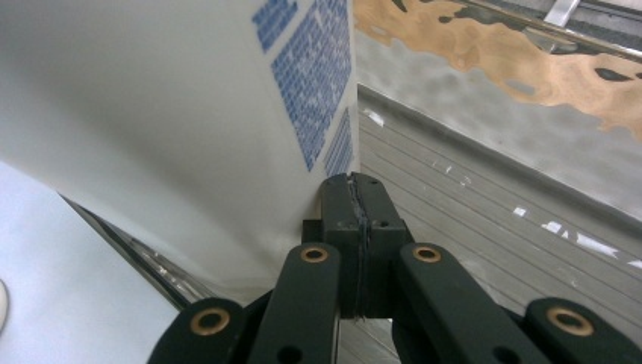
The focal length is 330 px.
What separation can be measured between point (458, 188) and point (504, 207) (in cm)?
2.4

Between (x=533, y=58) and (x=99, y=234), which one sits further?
(x=99, y=234)

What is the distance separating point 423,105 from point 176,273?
16.4 cm

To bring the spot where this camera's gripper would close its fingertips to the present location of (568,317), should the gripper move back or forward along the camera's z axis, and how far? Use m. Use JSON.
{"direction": "back", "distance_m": 0.056}

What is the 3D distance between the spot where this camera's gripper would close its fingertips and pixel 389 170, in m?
0.077

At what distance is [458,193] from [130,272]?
174mm

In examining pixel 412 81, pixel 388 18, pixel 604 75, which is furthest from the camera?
pixel 412 81

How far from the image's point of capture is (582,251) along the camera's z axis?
6.05 inches

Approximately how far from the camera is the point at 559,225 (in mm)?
160

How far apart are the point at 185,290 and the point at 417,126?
154mm

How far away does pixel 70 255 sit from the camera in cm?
17.5

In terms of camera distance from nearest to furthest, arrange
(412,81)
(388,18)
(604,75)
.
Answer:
(604,75)
(388,18)
(412,81)

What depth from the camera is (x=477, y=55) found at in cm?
14.7

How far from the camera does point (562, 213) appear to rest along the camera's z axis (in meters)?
0.163

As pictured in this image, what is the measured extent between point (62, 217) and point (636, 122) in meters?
0.280

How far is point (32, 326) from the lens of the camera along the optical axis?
159 millimetres

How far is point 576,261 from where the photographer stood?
0.498ft

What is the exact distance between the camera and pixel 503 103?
158mm

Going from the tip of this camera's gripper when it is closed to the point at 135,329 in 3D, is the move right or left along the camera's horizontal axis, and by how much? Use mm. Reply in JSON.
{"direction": "left", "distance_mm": 96}

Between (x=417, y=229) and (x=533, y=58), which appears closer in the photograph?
(x=533, y=58)

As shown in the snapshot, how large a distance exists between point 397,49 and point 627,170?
0.119 meters

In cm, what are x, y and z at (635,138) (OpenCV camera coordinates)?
(12.7, -1.7, 13.2)

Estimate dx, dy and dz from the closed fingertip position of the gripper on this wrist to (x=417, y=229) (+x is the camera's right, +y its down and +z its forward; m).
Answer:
(0.040, 0.018, 0.053)

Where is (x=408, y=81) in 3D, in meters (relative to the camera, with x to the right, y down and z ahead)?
(0.050, -0.057, 0.186)

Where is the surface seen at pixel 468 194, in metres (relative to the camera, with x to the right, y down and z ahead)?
(0.078, 0.007, 0.172)

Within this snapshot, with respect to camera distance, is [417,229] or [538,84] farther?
[417,229]

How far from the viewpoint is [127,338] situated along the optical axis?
0.500 ft
